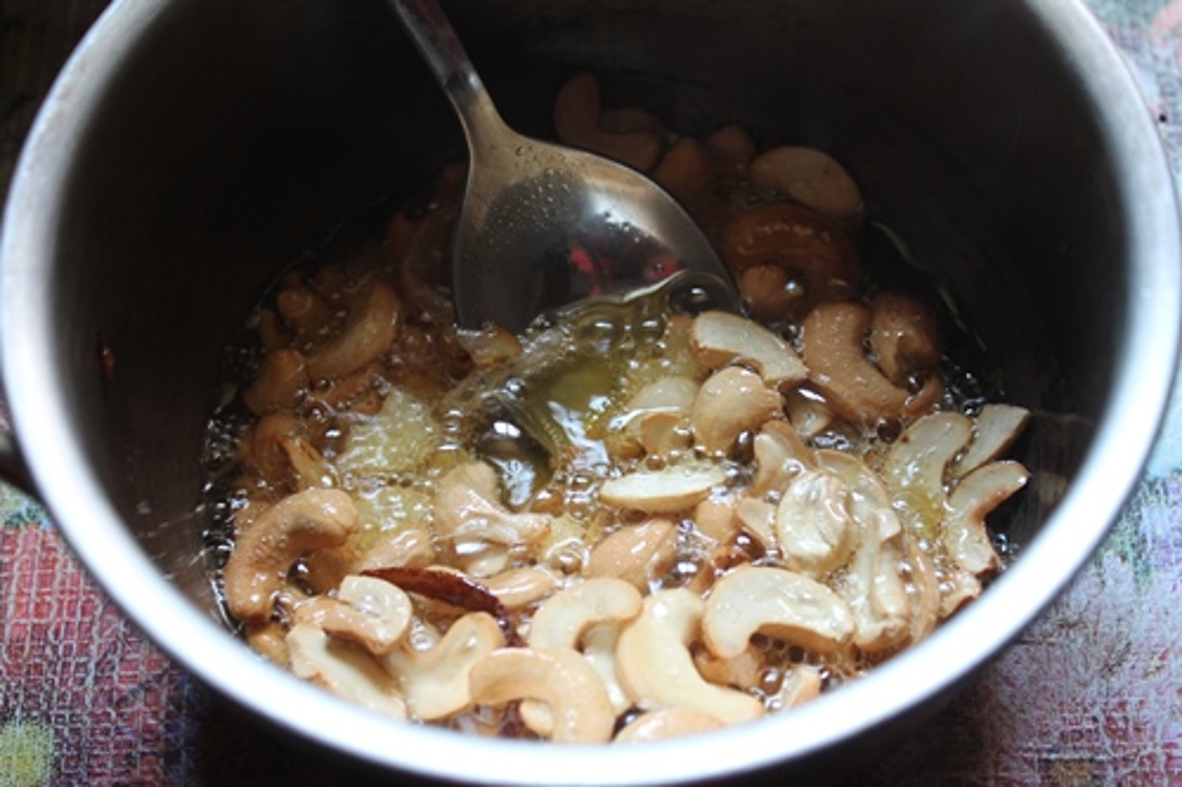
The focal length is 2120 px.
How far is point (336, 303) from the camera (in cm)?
38.5
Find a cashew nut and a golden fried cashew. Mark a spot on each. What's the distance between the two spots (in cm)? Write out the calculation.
Cashew nut: pixel (774, 610), depth ≈ 32.6 cm
Golden fried cashew: pixel (873, 558), depth ≈ 33.7 cm
Difference across the image ≈ 1.8 cm
Depth difference = 33.7 − 32.6 = 1.1 cm
Total distance = √(difference across the image² + depth difference²) = √(1.8² + 1.1²) = 2.1 cm
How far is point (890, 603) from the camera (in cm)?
32.9
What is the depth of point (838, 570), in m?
0.340
